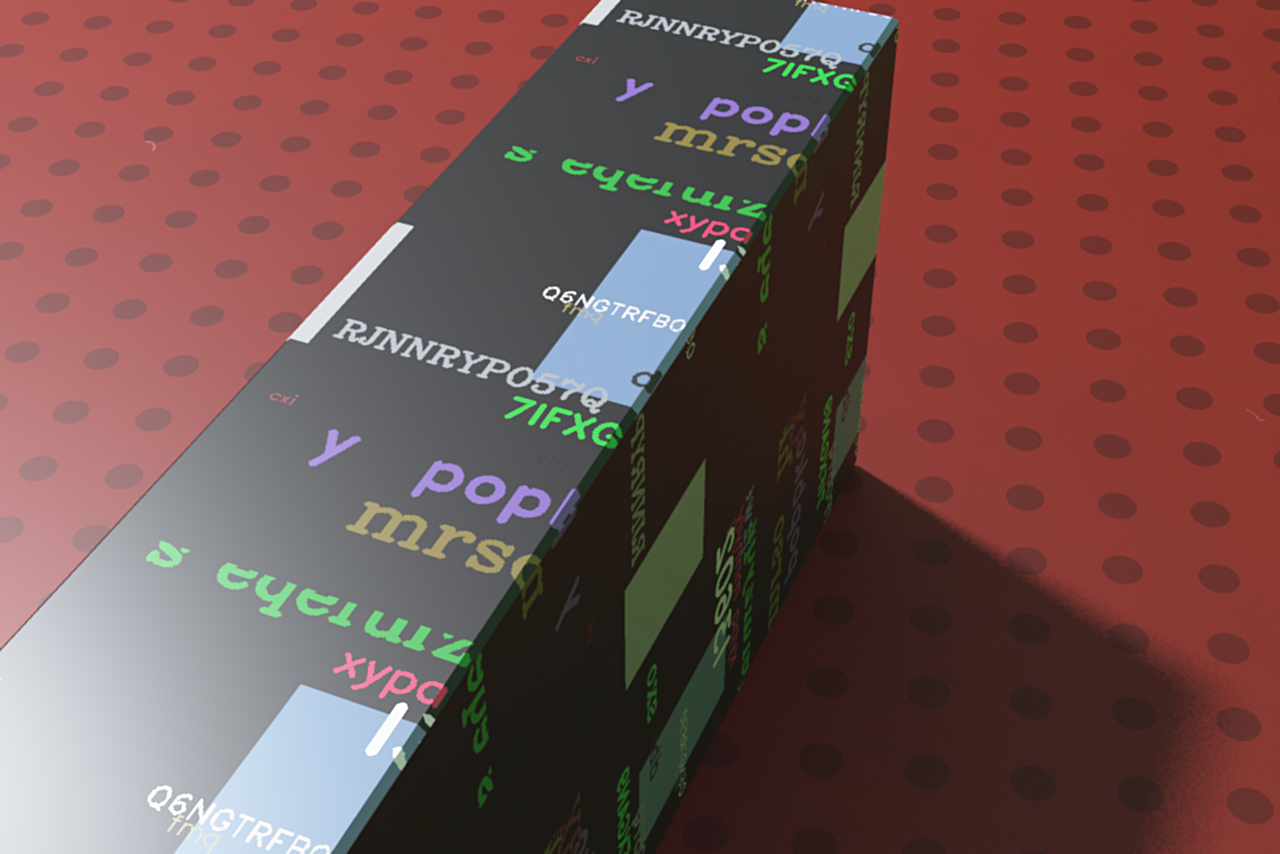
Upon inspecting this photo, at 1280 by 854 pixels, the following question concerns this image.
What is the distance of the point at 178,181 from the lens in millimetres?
377

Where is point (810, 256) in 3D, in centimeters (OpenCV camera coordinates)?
(2.2, -2.2, 24.6)

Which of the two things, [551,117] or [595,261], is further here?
[551,117]

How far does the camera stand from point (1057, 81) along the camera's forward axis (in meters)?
0.406

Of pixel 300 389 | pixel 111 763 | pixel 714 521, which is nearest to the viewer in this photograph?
pixel 111 763

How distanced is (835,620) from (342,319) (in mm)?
109

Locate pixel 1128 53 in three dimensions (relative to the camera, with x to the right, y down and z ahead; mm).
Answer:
(108, -83, 415)

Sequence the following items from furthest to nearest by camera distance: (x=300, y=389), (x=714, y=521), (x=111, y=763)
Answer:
(x=714, y=521), (x=300, y=389), (x=111, y=763)

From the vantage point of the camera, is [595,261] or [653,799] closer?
[595,261]

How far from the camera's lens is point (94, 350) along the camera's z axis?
1.101 feet

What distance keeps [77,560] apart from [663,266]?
129 millimetres

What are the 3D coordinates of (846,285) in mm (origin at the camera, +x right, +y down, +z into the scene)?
(30, -20, 270)

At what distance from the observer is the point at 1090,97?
401mm

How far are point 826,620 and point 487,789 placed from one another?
0.369 feet

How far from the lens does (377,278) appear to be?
0.694 feet

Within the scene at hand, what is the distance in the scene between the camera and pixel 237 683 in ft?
0.543

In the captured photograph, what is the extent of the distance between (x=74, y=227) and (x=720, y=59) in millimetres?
168

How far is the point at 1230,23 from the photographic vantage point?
42.5 centimetres

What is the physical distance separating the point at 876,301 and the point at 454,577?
0.185 meters

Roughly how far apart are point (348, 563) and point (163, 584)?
0.68 inches

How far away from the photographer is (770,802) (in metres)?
0.259

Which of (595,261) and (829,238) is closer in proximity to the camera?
(595,261)

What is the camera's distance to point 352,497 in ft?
0.603
